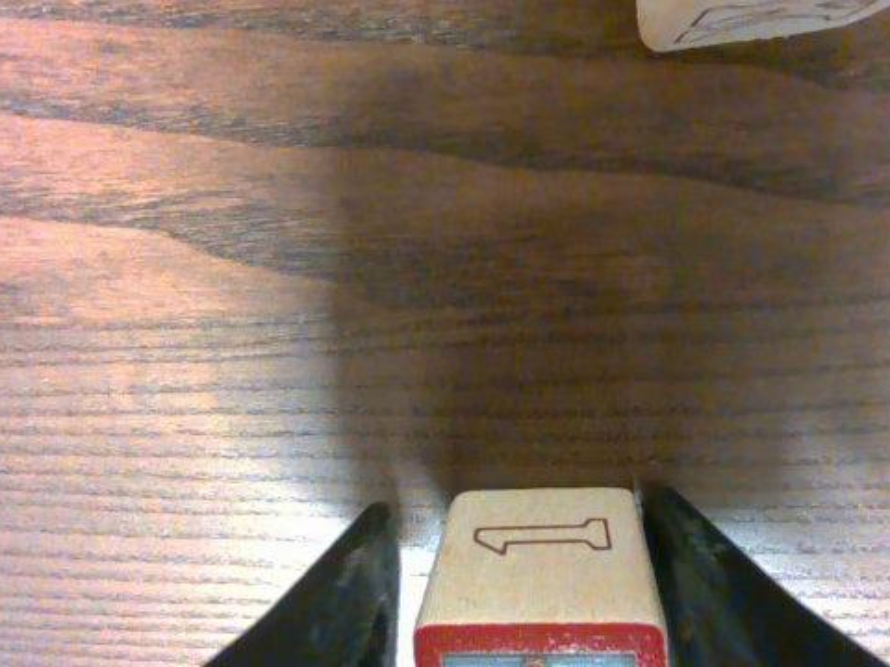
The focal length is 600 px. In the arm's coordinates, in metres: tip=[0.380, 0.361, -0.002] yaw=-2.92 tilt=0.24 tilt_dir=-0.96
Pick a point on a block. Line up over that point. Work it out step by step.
Block: pixel (542, 599)
Where the gripper would land: (508, 551)
Gap right in the picture ~ 0.006 m
Gap up in the picture ~ 0.006 m, ignoring height (the point only appears below the landing spot because of the viewpoint)
Picture right, in the arm's axes = (cos(yaw), sin(yaw)) = (cos(-2.92), sin(-2.92)) = (-0.976, -0.220)
Picture up, in the arm's axes = (-sin(yaw), cos(yaw)) = (0.220, -0.976)
Move = gap right * picture right + gap up * picture up = 0.006 * (-0.976, -0.220) + 0.006 * (0.220, -0.976) = (-0.005, -0.007) m
New position = tip + move = (0.380, 0.361) + (-0.005, -0.007) = (0.375, 0.354) m
Length of the move = sqrt((-0.005)**2 + (-0.007)**2) = 0.009 m
Lined up already (within 0.02 m)? 0.009 < 0.02, so yes
